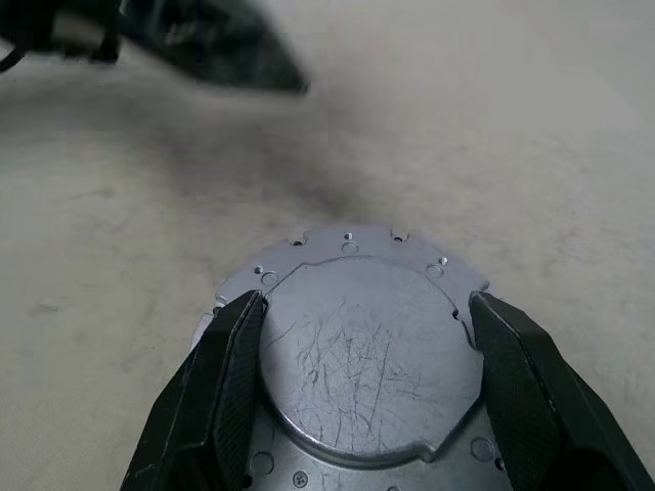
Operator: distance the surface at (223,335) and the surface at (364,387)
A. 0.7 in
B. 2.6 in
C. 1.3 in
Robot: C
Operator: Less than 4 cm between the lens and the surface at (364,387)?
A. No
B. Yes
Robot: A
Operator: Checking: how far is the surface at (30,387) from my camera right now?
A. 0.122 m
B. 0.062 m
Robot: A
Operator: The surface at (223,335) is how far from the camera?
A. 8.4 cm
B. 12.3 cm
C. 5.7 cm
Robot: A
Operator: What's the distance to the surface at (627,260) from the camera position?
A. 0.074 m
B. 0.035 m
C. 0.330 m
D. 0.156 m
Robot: D
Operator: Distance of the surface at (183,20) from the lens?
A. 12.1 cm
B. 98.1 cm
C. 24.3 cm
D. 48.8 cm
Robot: A
